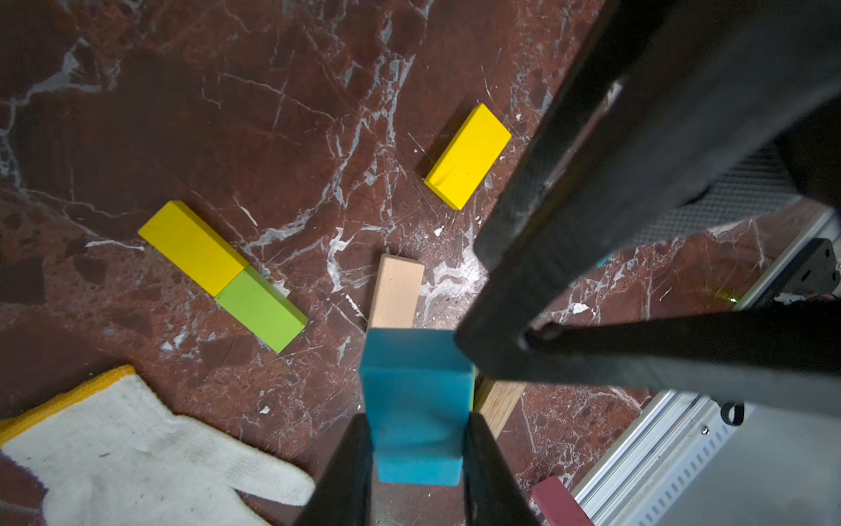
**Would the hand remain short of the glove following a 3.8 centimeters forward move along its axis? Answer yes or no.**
yes

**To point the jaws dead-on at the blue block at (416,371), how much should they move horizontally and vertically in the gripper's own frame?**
0.1 centimeters to the left and 3.2 centimeters up

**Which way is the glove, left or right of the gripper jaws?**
left

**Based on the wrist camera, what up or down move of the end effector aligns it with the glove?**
10.2 centimeters down

